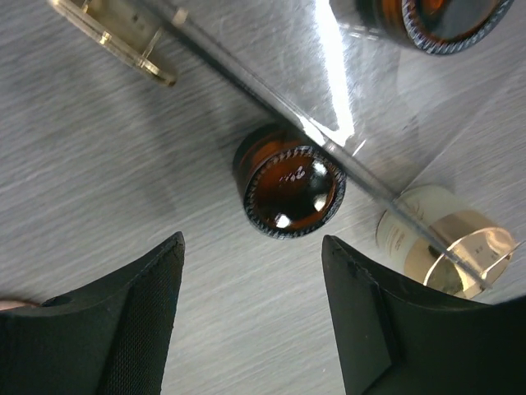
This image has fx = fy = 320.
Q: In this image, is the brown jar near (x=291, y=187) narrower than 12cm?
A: Yes
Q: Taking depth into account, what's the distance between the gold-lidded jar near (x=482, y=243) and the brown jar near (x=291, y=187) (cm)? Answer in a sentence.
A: The distance is about 10.6cm.
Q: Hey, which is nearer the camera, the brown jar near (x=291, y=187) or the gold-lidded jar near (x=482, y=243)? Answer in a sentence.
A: That's the brown jar.
